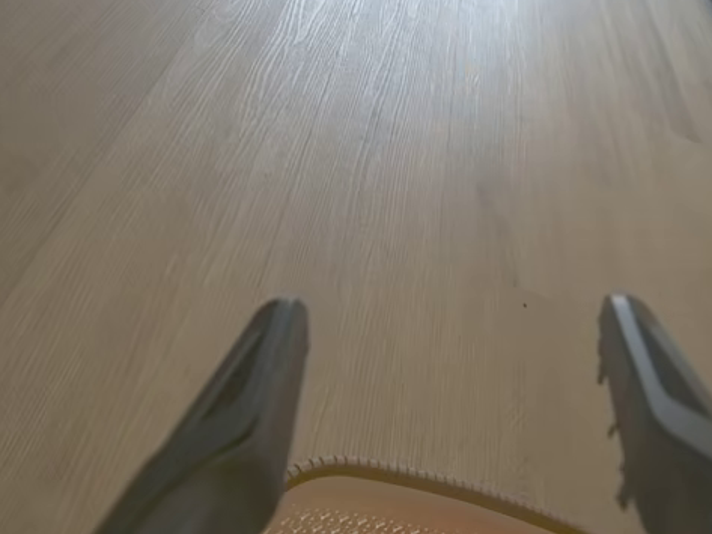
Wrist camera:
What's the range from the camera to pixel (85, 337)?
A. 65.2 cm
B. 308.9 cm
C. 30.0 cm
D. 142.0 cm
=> A. 65.2 cm
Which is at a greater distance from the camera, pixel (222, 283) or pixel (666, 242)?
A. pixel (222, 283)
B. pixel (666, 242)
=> B. pixel (666, 242)
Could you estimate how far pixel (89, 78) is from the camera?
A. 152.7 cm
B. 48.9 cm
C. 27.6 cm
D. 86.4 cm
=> D. 86.4 cm
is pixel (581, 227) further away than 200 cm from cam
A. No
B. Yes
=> A. No
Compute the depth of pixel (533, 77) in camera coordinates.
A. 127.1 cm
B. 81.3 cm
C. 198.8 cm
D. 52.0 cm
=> A. 127.1 cm
